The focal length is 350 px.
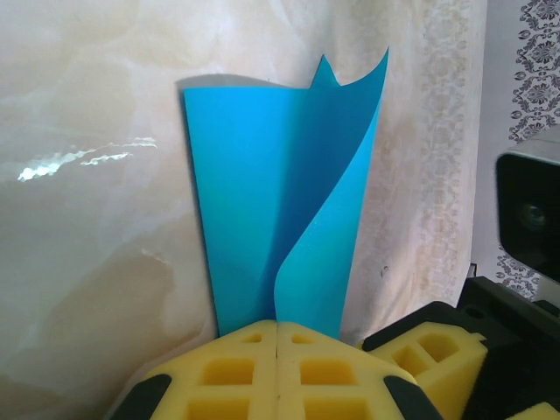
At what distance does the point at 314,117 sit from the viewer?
98 mm

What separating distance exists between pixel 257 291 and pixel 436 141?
0.797 feet

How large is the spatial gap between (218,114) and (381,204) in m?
0.127

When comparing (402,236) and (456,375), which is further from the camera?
(402,236)

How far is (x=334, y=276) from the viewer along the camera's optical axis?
0.102 meters

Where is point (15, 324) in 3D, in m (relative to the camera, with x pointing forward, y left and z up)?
(0.051, 0.039, -0.017)

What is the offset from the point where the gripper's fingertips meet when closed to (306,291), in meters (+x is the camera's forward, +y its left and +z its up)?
(0.001, -0.008, 0.013)

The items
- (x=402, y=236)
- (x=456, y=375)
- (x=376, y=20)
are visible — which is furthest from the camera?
(x=402, y=236)

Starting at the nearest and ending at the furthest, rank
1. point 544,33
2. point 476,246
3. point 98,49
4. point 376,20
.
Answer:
point 98,49
point 376,20
point 544,33
point 476,246

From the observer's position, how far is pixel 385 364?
2.69 inches

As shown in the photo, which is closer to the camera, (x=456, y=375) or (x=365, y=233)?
(x=456, y=375)

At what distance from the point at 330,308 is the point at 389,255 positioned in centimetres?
11.0

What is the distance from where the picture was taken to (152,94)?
0.066 meters

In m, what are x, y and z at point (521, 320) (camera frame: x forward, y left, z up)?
(0.108, -0.078, -0.034)

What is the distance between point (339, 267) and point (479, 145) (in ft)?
1.998

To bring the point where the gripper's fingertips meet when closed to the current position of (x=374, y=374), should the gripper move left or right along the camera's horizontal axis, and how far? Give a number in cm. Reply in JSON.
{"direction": "right", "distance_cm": 1.8}

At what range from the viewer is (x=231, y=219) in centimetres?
8.1

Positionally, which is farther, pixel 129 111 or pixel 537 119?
pixel 537 119

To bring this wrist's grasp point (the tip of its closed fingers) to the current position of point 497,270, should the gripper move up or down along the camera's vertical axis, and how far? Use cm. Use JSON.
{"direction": "down", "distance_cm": 7.7}

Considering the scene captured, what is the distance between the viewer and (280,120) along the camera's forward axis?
9.1 centimetres

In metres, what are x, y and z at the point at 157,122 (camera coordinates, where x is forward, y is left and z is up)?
(0.067, 0.023, 0.018)

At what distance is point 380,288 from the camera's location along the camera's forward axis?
0.628ft

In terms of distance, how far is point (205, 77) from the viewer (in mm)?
76

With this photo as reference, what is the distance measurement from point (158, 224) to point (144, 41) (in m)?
0.035

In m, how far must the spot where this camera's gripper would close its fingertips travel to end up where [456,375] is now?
0.053

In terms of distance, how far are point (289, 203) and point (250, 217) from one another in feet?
0.042

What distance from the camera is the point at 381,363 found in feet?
0.226
